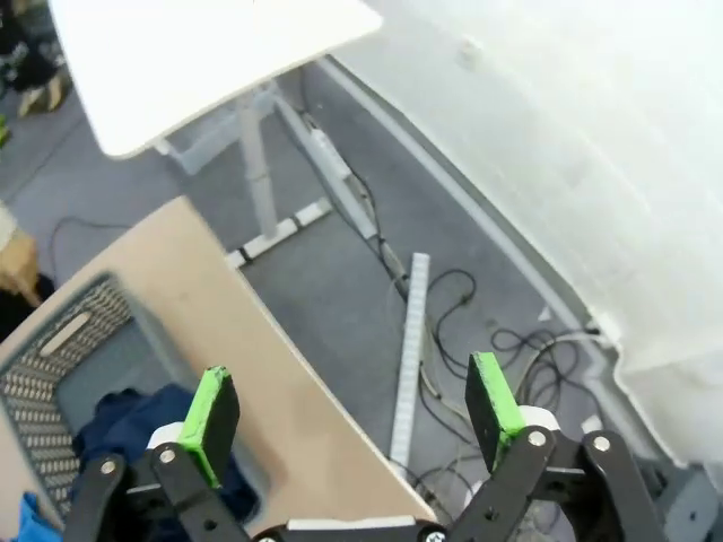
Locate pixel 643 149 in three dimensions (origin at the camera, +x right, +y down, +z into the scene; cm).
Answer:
(75.0, -35.2, 87.4)

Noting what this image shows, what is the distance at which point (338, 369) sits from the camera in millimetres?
1381

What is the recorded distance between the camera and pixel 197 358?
48.3 centimetres

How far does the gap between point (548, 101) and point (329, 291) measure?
3.201 ft

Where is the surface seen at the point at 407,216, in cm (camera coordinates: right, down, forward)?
(17.7, -25.5, 158.5)

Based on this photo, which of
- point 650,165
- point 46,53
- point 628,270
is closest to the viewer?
point 650,165

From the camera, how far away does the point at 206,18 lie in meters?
0.70

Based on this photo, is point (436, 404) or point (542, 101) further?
point (436, 404)

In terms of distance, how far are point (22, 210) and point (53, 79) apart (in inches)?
33.19

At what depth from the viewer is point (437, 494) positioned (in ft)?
4.14

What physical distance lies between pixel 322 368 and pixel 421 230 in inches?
25.35

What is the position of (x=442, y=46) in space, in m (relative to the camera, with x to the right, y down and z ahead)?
(0.277, -0.809, 1.239)

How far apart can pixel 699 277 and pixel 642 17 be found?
2.432 feet

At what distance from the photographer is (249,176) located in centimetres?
107.0

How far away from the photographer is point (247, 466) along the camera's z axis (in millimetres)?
387

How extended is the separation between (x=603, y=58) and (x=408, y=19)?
741 mm

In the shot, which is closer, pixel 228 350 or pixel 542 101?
pixel 228 350

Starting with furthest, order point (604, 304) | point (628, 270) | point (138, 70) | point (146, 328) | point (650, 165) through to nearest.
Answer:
1. point (604, 304)
2. point (628, 270)
3. point (650, 165)
4. point (138, 70)
5. point (146, 328)

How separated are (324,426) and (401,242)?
1.14 m

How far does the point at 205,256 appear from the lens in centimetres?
52.6

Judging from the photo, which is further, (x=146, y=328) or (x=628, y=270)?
(x=628, y=270)

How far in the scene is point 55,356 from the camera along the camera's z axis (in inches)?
15.91

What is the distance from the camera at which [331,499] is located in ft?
1.45
